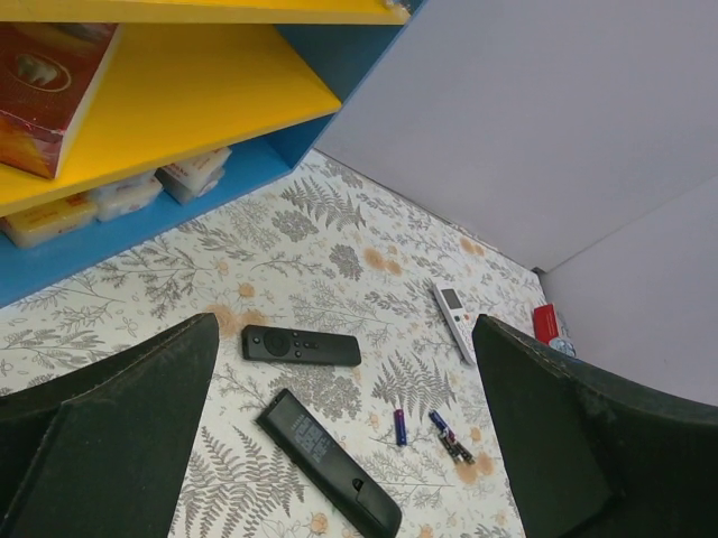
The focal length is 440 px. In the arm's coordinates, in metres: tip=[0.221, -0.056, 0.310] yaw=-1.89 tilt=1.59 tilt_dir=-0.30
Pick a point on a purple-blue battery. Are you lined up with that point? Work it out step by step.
Purple-blue battery: pixel (399, 425)
Going straight down, the gripper lands at: (111, 500)
Error right in the image ≈ 0.287 m
Error up in the image ≈ 0.125 m
Image right, in the arm's axes = (cos(yaw), sin(yaw)) = (cos(-1.89), sin(-1.89)) = (-0.314, -0.949)
Image up, in the arm's axes = (-sin(yaw), cos(yaw)) = (0.949, -0.314)
Move = error right × image right + error up × image up = 0.287 × (-0.314, -0.949) + 0.125 × (0.949, -0.314) = (0.029, -0.312) m
Goal = tip + move = (0.221, -0.056) + (0.029, -0.312) = (0.250, -0.368) m
Distance to move = √(0.029² + (-0.312)²) = 0.313 m
Lined up (within 0.02 m)? 0.313 ≥ 0.02, so no
